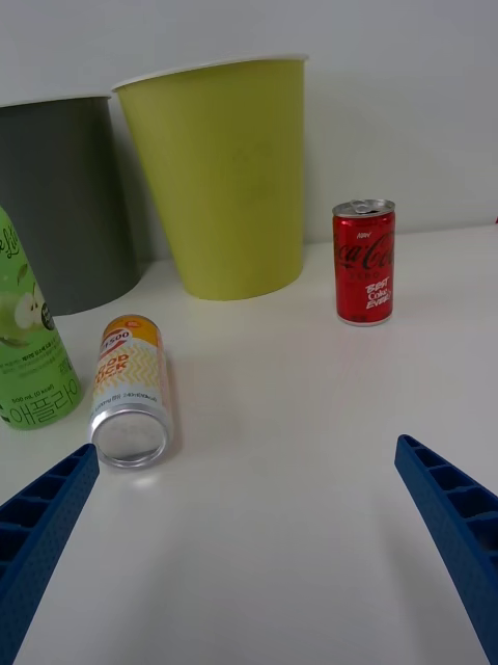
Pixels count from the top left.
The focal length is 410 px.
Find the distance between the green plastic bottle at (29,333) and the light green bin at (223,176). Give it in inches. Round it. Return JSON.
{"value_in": 9}
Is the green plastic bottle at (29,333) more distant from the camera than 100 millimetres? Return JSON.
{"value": true}
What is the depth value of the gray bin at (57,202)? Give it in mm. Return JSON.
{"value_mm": 440}
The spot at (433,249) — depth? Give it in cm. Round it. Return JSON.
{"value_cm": 52}
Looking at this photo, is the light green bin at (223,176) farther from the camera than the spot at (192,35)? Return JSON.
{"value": false}
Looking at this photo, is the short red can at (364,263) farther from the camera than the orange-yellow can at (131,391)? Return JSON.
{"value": true}
